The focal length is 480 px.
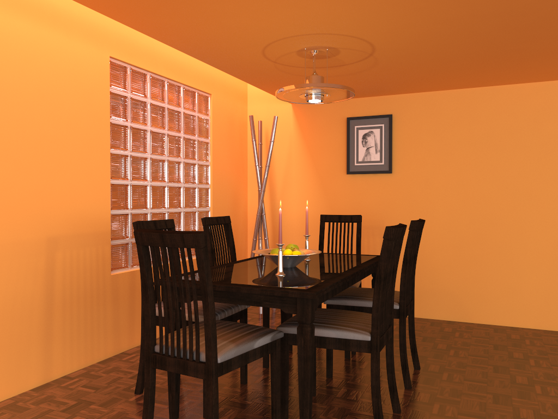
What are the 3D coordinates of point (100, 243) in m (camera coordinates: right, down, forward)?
(-0.99, 0.19, 2.69)

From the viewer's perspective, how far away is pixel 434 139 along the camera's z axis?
11.9 ft

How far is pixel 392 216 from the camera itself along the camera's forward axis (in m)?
3.77

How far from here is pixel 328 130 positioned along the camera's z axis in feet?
13.0

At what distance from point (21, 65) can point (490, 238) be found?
3.11 meters

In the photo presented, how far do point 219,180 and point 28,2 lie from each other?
1.89 metres

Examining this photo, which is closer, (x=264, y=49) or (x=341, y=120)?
(x=264, y=49)

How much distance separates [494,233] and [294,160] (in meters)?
1.66

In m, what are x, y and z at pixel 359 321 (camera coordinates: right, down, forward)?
(0.32, 0.44, 1.92)

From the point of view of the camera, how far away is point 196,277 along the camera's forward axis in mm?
2013

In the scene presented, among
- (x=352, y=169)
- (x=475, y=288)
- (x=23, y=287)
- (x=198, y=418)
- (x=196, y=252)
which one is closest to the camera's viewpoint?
(x=196, y=252)

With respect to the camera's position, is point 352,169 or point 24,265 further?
point 352,169

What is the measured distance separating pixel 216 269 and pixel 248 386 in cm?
60

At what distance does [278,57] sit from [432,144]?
4.94 ft

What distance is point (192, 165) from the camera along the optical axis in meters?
3.53

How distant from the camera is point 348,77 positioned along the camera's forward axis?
321 cm

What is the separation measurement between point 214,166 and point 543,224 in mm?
2409

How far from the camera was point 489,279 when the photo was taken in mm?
3491

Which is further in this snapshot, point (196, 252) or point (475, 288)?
point (475, 288)

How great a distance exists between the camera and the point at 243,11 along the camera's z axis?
2.10 meters

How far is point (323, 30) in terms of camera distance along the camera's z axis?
2333 millimetres

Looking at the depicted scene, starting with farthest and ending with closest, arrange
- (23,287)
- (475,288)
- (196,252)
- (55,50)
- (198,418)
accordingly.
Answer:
(475,288) > (55,50) > (23,287) > (198,418) > (196,252)

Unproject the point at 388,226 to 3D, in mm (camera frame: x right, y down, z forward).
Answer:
(404, 63, 1777)
